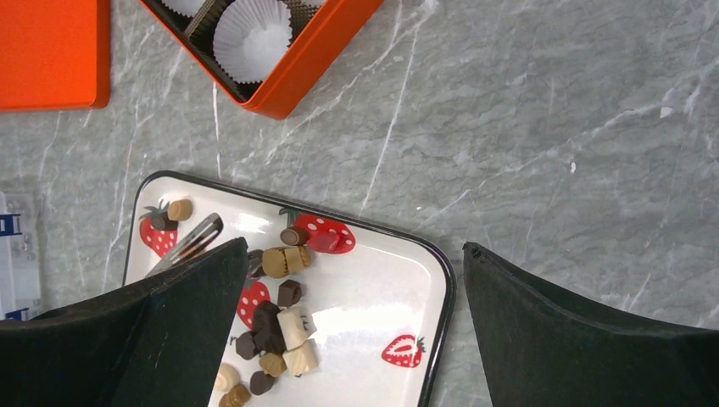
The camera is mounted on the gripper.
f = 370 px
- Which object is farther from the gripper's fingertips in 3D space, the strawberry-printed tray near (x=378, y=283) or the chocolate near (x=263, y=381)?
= chocolate
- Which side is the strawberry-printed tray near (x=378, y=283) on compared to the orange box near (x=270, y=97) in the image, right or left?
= right
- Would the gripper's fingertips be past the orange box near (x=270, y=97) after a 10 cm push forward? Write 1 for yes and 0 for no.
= 0
